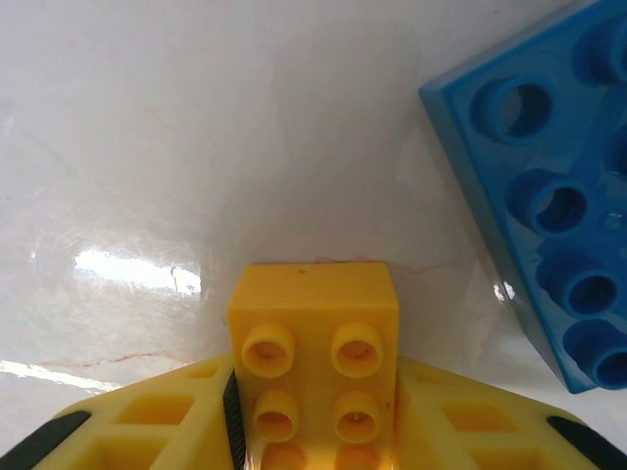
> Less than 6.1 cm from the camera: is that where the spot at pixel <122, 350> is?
no
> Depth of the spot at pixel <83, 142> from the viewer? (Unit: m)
0.081
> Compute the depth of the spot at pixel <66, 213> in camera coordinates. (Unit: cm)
8.8
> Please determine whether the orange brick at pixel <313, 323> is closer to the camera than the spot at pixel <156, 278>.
yes
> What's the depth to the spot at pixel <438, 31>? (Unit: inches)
2.7
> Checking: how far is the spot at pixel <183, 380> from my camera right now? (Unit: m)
0.076
